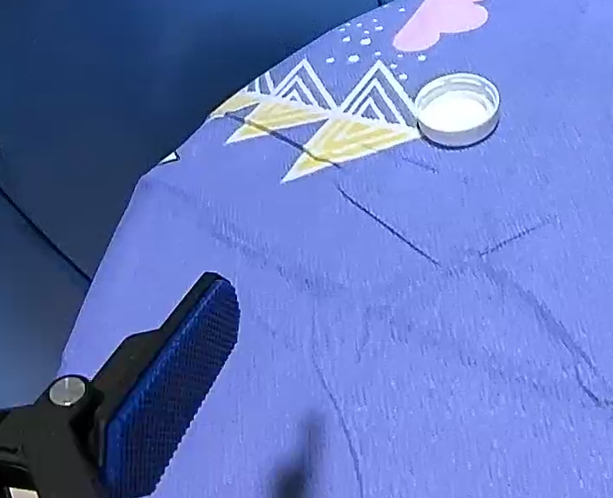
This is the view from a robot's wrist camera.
Tell me the distance from the camera to the white round lid at column 458, row 113. Roughly is fine. Spell it out. Twenty-four centimetres
Let me check the distance from pixel column 379, row 175 to the white round lid at column 458, row 113. Roughly is fine. Spell it out. Five centimetres
How far off is pixel column 124, row 422 from whoever took this picture? Roughly is fine. Spell it out. Eight centimetres
How far into the scene is pixel column 174, row 488, counting from the camera? Roughly is fine. Spell it out. Nineteen centimetres
Distance from camera: which is greater, pixel column 406, row 36 or pixel column 405, row 359? Pixel column 406, row 36
Which sits further from the lens, pixel column 379, row 175 or pixel column 468, row 16? Pixel column 468, row 16
What depth would a depth sensor at the camera report for pixel column 269, row 75? Roughly is fine. Spell it out. Thirty-one centimetres
